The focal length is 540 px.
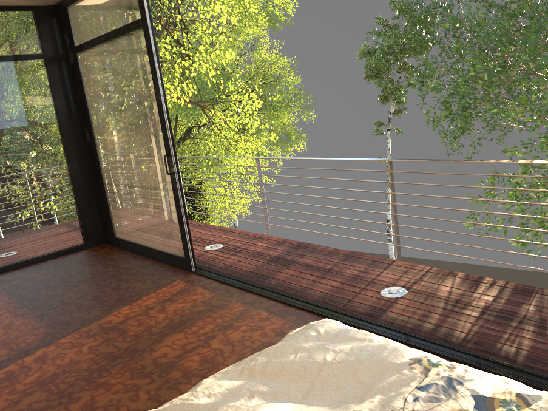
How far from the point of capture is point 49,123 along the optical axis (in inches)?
218

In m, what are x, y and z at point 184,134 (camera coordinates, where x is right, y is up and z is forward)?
(-2.83, 2.25, 17.17)

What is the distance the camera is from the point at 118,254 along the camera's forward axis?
17.9ft

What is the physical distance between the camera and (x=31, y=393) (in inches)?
114

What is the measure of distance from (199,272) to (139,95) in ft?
5.06

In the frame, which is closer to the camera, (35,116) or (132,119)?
(132,119)

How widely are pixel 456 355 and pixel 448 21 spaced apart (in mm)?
5593

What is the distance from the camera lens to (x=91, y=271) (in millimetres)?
4971

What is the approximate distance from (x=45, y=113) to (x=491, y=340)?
4.70 meters

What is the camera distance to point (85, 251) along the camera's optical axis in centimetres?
575

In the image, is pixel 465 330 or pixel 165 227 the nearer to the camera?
pixel 465 330

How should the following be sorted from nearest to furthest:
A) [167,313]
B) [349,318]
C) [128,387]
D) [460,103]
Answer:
[128,387] < [349,318] < [167,313] < [460,103]

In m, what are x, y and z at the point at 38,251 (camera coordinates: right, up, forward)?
(-2.37, -0.47, 5.57)

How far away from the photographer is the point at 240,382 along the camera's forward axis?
1522mm

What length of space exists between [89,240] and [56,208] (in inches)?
19.1

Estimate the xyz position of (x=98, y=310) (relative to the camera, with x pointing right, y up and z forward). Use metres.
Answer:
(-1.26, -0.76, 3.95)

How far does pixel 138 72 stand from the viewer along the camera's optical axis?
441 cm

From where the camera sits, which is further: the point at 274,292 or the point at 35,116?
the point at 35,116

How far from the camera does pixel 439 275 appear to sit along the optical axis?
11.8ft

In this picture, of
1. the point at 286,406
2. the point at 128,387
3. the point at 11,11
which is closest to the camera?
the point at 286,406

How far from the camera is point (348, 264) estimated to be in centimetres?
410

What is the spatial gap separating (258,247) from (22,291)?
203cm

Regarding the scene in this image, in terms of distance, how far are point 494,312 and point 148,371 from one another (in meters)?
1.93
